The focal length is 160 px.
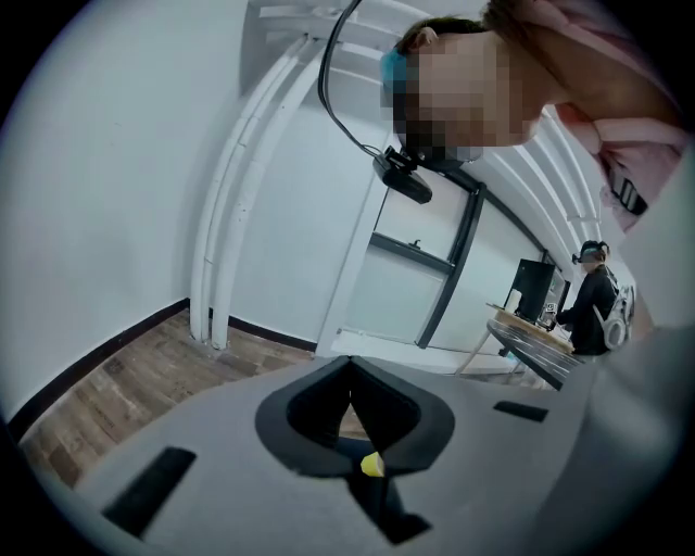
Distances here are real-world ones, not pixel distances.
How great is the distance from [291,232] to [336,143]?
0.584m

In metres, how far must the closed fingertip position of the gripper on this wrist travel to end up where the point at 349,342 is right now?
1.188

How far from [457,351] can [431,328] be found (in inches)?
24.37

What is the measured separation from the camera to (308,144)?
779 millimetres

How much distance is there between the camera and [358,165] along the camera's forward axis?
836 mm

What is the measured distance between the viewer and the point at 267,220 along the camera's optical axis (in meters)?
0.855

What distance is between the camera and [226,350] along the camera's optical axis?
2.575 ft

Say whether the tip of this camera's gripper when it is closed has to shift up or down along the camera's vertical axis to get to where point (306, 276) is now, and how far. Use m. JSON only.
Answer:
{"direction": "up", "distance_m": 0.056}

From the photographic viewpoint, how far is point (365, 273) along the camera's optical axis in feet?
4.285

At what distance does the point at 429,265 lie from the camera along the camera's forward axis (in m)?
1.314

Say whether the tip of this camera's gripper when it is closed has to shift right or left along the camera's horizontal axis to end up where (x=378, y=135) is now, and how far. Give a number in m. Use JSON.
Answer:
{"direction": "right", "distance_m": 0.179}

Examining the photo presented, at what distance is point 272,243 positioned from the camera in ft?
2.914

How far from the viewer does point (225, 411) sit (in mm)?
43

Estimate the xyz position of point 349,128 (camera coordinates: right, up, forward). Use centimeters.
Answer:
(1.0, 87.8, 77.6)

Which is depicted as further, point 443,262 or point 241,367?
point 443,262

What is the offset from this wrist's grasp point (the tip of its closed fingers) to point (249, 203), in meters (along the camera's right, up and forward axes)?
(-0.445, 0.380, 0.522)

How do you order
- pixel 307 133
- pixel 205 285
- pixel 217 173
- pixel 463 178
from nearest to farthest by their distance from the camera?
pixel 217 173 < pixel 205 285 < pixel 307 133 < pixel 463 178

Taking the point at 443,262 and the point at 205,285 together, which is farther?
the point at 443,262

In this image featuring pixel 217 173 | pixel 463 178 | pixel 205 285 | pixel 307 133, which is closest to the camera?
pixel 217 173

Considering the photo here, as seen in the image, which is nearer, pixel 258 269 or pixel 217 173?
pixel 217 173

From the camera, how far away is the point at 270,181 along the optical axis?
0.805m

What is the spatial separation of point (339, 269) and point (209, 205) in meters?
0.763

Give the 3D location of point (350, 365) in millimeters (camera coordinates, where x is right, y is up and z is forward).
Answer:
(2, -57, 97)

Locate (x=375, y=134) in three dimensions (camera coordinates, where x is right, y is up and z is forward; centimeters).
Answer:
(16.7, 86.0, 79.6)

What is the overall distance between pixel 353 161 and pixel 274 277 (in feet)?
2.709

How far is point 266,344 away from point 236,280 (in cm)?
46.0

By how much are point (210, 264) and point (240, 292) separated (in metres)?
0.312
